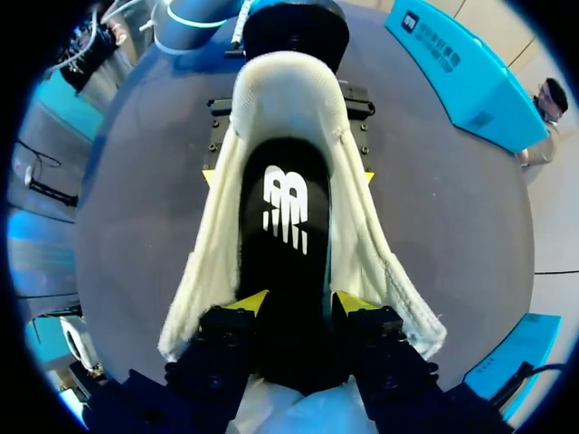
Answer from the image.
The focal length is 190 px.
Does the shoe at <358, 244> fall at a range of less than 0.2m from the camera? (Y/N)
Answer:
Y
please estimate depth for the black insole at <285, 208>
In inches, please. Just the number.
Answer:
4.4
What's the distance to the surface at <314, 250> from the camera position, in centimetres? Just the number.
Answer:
11.3
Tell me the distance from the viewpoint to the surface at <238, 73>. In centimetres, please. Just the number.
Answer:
19.0
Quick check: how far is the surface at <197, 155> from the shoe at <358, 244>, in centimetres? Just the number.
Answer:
17.8
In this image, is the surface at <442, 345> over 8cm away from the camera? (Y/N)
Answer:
Y
